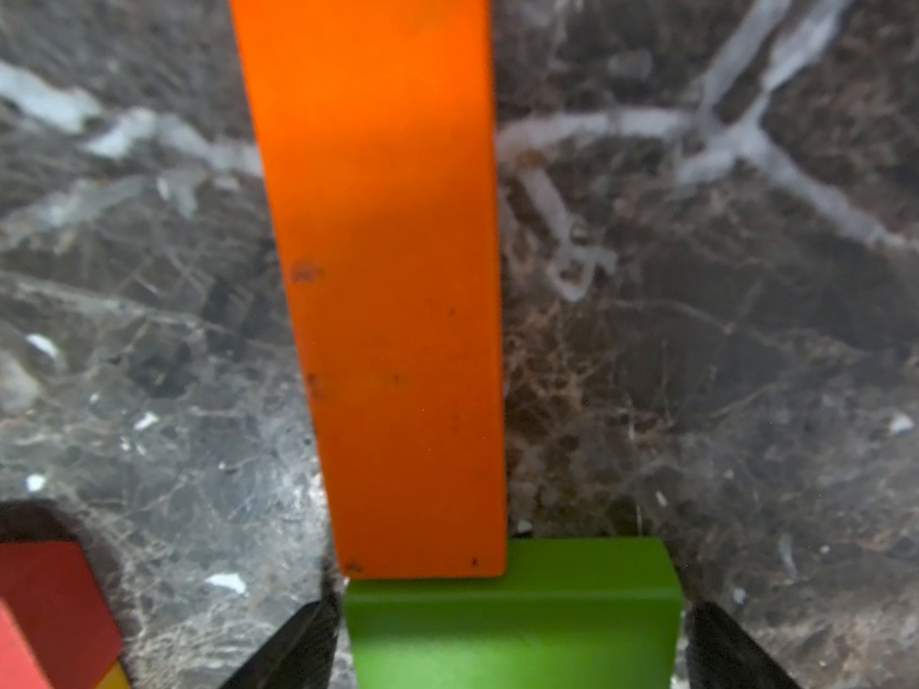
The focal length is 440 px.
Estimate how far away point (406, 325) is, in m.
0.06
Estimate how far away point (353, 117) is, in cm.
5.2
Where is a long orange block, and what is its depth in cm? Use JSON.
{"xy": [364, 51], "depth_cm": 5.0}
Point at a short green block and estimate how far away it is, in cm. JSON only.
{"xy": [553, 638], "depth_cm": 7.9}
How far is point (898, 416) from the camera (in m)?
0.08
